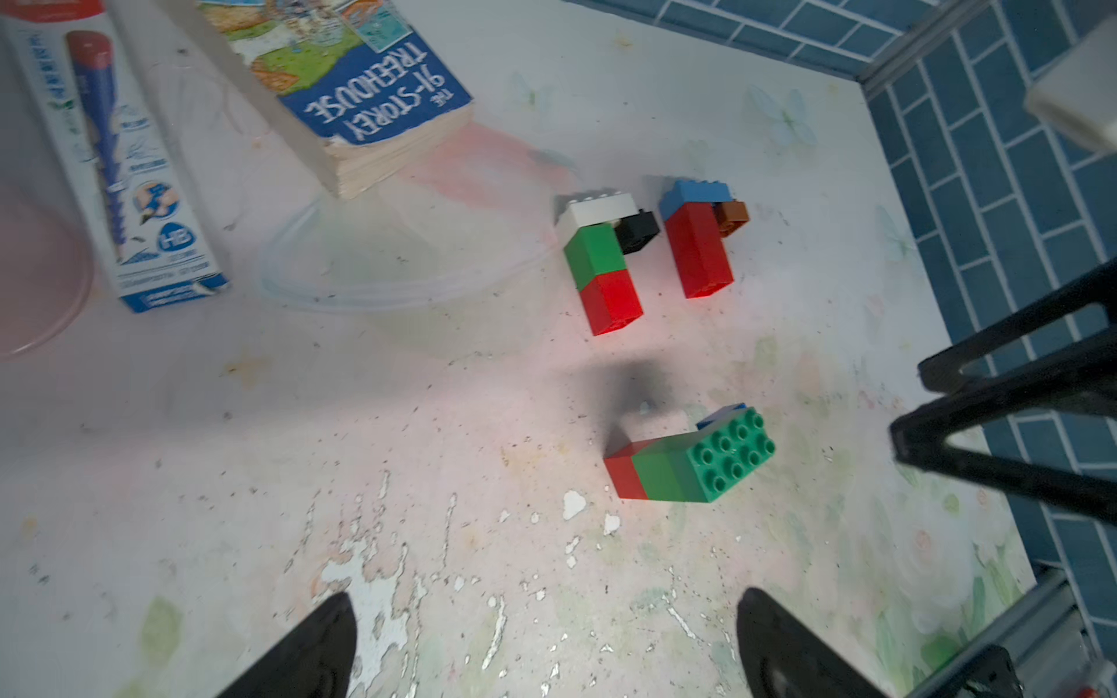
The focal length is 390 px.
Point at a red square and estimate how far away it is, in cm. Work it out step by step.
Position in the image: (611, 301)
Edges: (584, 309), (636, 293)
Apparent size = sqrt((636 - 584)^2 + (309 - 293)^2) = 54 px
True size: about 4.3 cm
Distance = focal length * true size / apparent size = 390 * 4.3 / 54 = 31.1 cm
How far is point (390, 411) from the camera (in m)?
0.261
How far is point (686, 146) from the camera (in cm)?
42.7
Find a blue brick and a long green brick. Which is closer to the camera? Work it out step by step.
Blue brick: at (952, 205), depth: about 58.9 cm
Long green brick: at (595, 255), depth: about 31.3 cm
Comparison: 31.3 < 58.9
Answer: long green brick
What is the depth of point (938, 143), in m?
0.595
